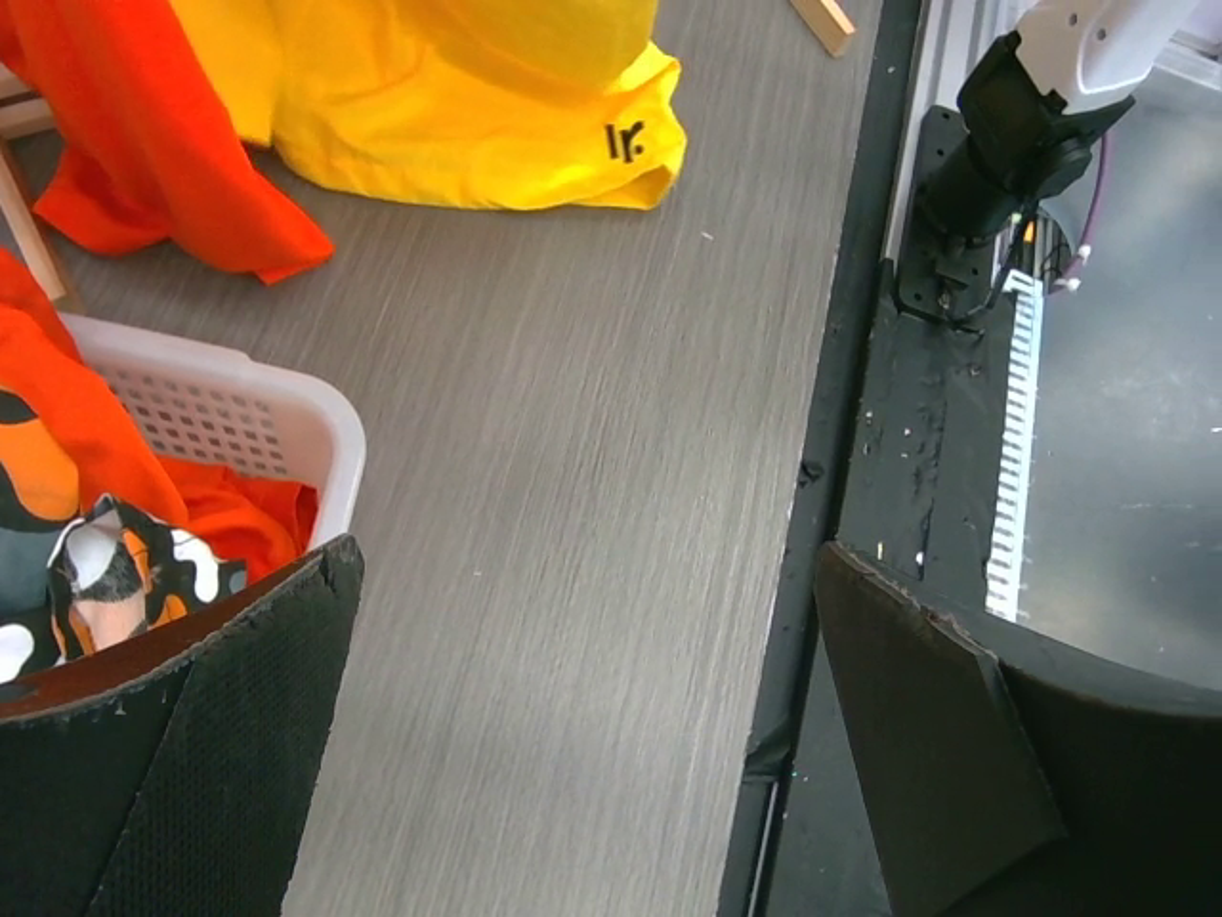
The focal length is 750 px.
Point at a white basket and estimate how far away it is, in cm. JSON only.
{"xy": [205, 402], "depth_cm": 34.8}
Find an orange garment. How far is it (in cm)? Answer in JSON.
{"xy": [176, 148], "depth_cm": 30.2}
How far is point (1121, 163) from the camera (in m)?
0.628
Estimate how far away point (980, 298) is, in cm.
54.5
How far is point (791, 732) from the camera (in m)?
0.438
